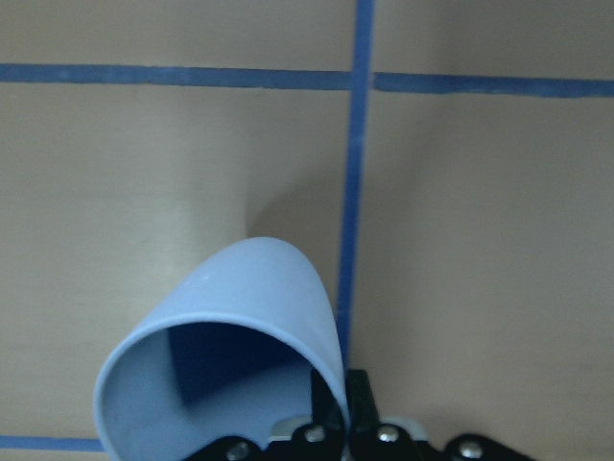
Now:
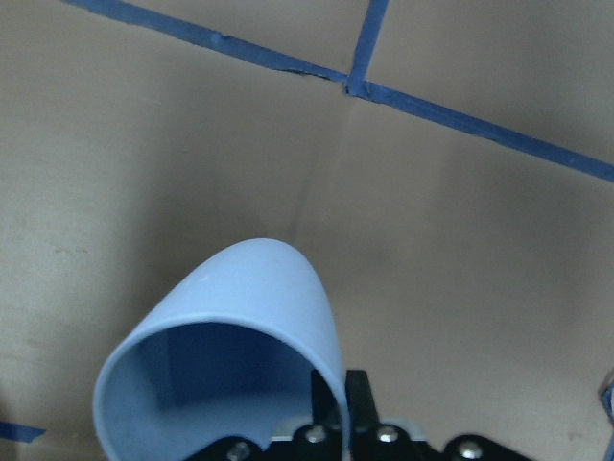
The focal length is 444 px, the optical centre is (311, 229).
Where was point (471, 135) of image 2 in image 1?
out of view
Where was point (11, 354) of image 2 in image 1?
[502, 401]
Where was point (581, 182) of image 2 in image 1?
out of view
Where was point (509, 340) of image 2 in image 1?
out of view
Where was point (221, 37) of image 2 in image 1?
out of view
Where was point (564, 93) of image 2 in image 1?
out of view
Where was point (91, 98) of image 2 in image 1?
[552, 175]
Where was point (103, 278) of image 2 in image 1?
[573, 325]
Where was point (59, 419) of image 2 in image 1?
[545, 444]
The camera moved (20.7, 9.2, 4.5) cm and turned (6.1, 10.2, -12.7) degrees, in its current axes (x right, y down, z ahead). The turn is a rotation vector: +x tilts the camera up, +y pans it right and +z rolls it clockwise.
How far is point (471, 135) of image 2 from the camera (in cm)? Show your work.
In image 1: out of view, so can't triangulate
Estimated depth ~ 25.8 cm
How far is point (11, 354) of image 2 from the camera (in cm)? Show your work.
In image 1: (502, 401)
Lens distortion: small
Corrected for the turn = (502, 401) rotated by (-6.1, -10.2, 12.7) degrees = (375, 477)
Parallax in x = 375 - 11 = 364 px
Pixels from centre = 375 - 311 = 64 px
Depth = (focal length * move right - pixels from centre * move ahead) / parallax = (444 * 20.7 - 64 * 4.5) / 364 = (9190.8 - 288) / 364 = 8902.8 / 364 = 24.5 cm
